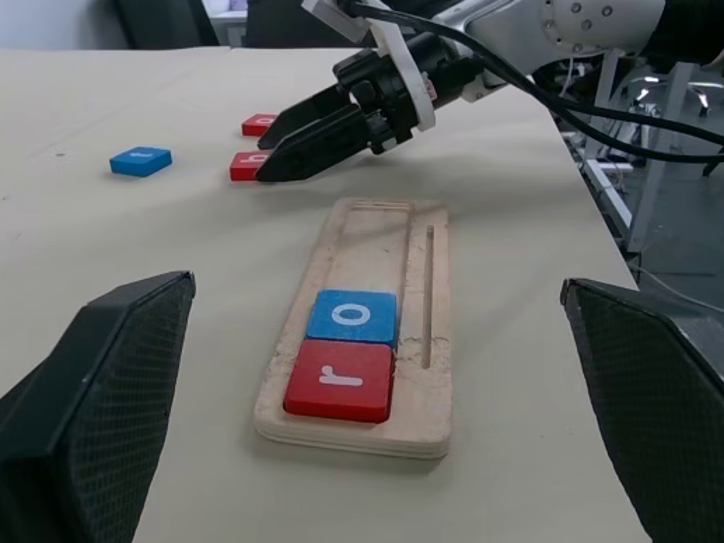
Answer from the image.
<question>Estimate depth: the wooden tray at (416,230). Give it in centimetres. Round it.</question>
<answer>27 centimetres</answer>
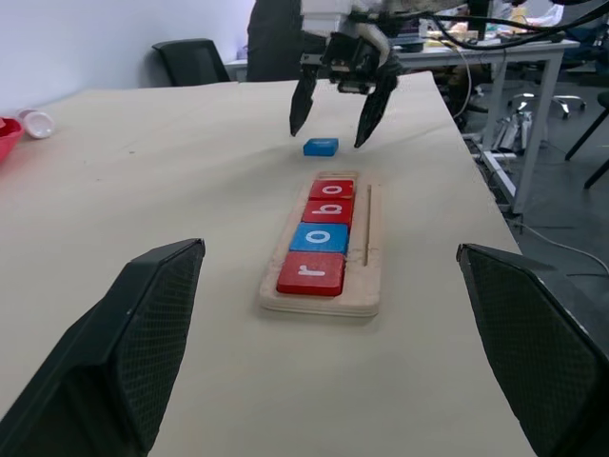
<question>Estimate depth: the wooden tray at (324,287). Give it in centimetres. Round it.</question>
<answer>18 centimetres</answer>
